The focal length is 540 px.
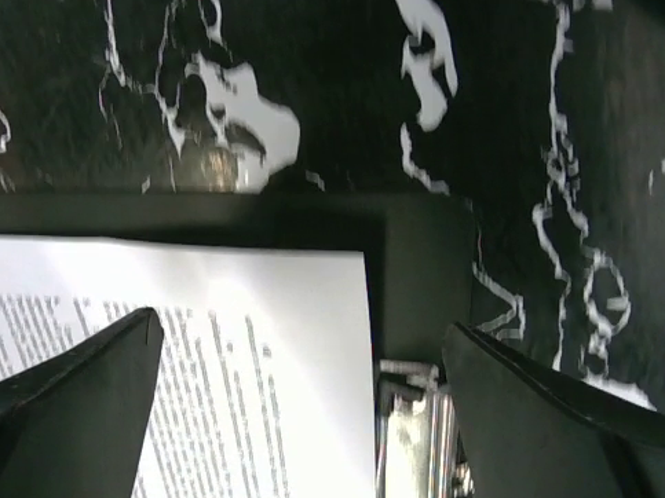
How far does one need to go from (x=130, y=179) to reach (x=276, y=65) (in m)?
0.06

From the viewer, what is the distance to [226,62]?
6.02 inches

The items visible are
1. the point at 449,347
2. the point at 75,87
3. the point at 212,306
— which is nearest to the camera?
the point at 449,347

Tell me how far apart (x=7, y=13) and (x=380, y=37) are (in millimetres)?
112

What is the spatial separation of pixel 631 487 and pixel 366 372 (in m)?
0.12

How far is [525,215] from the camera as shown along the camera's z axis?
0.16 metres

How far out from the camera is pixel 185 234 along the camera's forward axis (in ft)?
0.58

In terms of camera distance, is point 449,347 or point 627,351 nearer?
point 449,347

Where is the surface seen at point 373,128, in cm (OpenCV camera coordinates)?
(1.1, -3.4, 15.3)

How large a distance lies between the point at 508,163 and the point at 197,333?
11.8cm

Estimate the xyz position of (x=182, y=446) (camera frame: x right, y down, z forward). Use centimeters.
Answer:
(-6.2, 8.1, 21.6)

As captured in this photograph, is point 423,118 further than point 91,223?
No

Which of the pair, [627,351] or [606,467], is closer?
[606,467]

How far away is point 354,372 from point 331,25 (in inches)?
4.35

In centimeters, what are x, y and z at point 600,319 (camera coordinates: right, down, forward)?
(8.0, 2.1, 16.4)

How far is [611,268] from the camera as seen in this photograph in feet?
0.52

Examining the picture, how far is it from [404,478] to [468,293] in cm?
8.1

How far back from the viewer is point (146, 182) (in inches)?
6.76

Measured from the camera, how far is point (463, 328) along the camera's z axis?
135mm

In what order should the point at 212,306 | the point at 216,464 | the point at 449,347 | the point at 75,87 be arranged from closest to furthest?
the point at 449,347
the point at 75,87
the point at 212,306
the point at 216,464

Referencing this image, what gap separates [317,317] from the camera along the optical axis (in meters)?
0.18

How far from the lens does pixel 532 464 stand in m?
0.09

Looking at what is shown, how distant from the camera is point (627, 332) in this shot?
16.4 centimetres
